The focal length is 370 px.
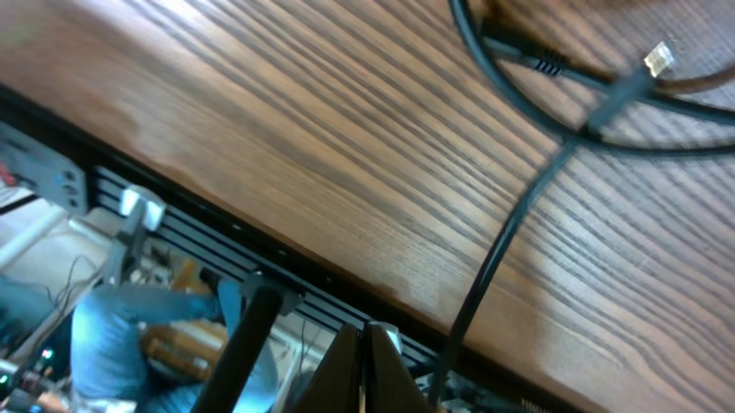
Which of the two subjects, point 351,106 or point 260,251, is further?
point 260,251

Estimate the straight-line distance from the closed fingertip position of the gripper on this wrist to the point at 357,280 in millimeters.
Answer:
199

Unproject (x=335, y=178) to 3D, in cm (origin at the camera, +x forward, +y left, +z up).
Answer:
(22.2, 1.6, 1.6)

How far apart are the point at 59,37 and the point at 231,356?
0.22m

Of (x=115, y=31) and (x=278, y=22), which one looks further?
(x=115, y=31)

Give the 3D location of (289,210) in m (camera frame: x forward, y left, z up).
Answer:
(0.255, 0.050, -0.003)

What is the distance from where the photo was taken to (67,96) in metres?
0.24

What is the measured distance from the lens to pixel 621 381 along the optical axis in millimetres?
291

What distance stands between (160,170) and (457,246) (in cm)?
21.2

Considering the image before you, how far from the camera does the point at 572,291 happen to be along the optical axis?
0.771ft

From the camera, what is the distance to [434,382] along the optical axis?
316 mm

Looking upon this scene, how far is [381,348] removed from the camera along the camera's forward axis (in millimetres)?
76

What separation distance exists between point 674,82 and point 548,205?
0.07 metres

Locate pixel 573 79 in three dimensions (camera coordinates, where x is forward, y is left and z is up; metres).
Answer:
(0.147, -0.084, 0.050)

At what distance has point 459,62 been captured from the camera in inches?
6.11

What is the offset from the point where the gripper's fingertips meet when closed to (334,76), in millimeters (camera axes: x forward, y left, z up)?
(81, 13, 96)

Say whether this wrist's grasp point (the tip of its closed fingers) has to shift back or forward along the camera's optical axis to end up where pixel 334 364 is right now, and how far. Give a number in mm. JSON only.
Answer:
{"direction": "back", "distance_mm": 25}

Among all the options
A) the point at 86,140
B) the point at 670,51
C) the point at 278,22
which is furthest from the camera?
the point at 86,140

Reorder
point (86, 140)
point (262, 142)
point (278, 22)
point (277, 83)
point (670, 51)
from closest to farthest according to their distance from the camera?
1. point (670, 51)
2. point (278, 22)
3. point (277, 83)
4. point (262, 142)
5. point (86, 140)

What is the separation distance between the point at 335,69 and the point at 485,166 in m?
0.09

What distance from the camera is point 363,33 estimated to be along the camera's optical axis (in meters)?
0.16

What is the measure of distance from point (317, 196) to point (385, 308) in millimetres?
117

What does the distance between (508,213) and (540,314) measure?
0.10m

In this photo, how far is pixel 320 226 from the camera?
0.845ft

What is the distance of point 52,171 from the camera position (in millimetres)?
248

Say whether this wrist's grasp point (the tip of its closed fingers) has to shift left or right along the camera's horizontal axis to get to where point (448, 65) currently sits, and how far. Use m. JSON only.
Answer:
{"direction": "right", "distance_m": 0.036}

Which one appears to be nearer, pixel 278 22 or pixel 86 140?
pixel 278 22
